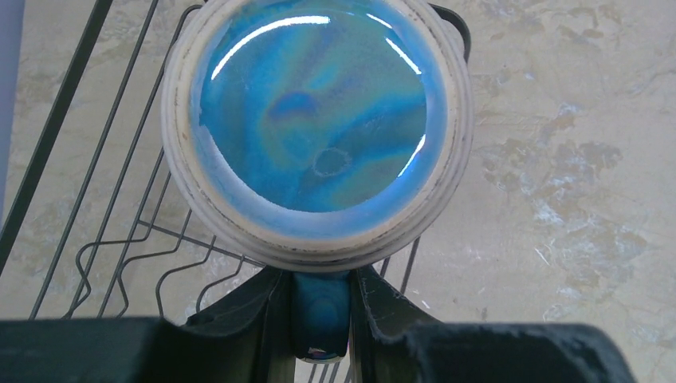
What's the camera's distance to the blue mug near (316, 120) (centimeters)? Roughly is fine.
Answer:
Approximately 9 cm.
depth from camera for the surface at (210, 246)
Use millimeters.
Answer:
The depth is 330 mm.
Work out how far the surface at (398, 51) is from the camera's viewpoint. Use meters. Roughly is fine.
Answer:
The depth is 0.09 m.
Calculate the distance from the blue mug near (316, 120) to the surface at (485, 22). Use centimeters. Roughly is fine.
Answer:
approx 32 cm
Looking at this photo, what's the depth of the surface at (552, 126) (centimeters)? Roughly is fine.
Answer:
I'd say 32 cm.
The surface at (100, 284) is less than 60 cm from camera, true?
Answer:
yes
